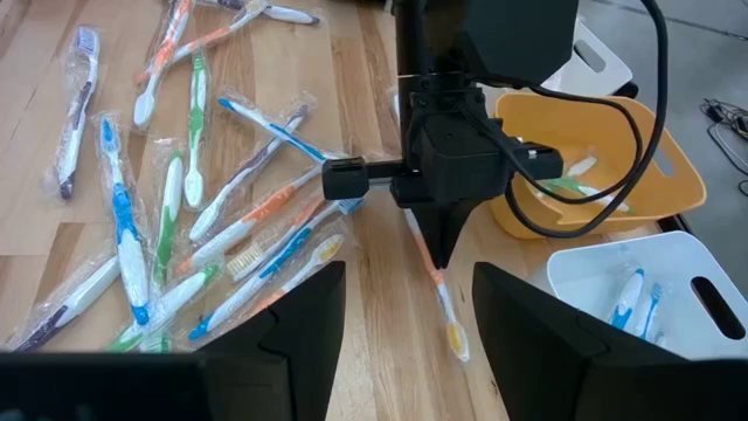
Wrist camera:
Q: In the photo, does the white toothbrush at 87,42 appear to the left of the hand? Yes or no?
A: Yes.
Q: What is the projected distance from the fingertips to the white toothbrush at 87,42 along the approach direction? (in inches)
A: The white toothbrush at 87,42: 11.5 inches.
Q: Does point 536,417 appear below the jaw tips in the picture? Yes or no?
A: Yes.
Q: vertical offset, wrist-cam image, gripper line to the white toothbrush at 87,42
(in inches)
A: Approximately 3.2 inches up.
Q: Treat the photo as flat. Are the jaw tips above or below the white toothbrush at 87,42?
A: In the photo, the jaw tips are below the white toothbrush at 87,42.
